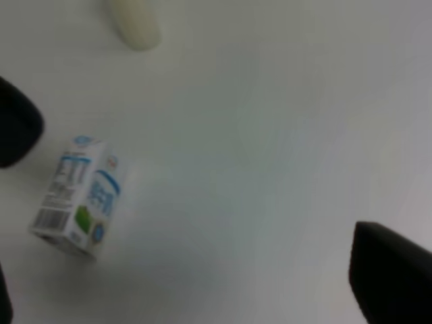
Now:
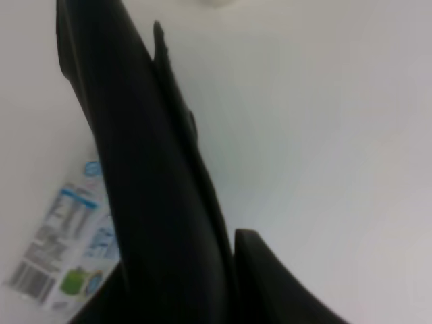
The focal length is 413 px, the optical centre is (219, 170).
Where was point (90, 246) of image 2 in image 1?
[91, 192]
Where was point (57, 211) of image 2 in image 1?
[61, 171]
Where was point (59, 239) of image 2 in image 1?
[66, 187]
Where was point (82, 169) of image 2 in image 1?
[73, 140]
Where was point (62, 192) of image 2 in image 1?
[62, 159]
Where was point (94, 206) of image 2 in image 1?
[89, 161]
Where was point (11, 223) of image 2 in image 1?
[21, 218]
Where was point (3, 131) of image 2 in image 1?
hidden
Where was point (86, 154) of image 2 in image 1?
hidden
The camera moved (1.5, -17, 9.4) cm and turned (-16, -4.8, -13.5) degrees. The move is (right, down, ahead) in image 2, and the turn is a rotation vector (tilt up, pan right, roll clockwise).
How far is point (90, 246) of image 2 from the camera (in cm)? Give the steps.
Match in image 1: (91, 192)
Lens distortion: small
Corrected for the turn = (91, 192) rotated by (16, 4.8, 13.5) degrees = (136, 50)
Parallax in y = 50 − 246 = -196 px
Pixels from centre = 50 − 170 = -120 px
Depth = (focal length × move down − pixels from centre × move ahead) / parallax = (413 × (-17) − (-120) × 9.4) / (-196) = (-7021 − (-1128)) / (-196) = -5893 / (-196) = 30.1 cm
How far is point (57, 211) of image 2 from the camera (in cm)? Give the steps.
Match in image 1: (61, 171)
Lens distortion: small
Corrected for the turn = (61, 171) rotated by (16, 4.8, 13.5) degrees = (110, 21)
Parallax in y = 21 − 211 = -190 px
Pixels from centre = 21 − 170 = -149 px
Depth = (focal length × move down − pixels from centre × move ahead) / parallax = (413 × (-17) − (-149) × 9.4) / (-190) = (-7021 − (-1400.6)) / (-190) = -5620.4 / (-190) = 29.6 cm
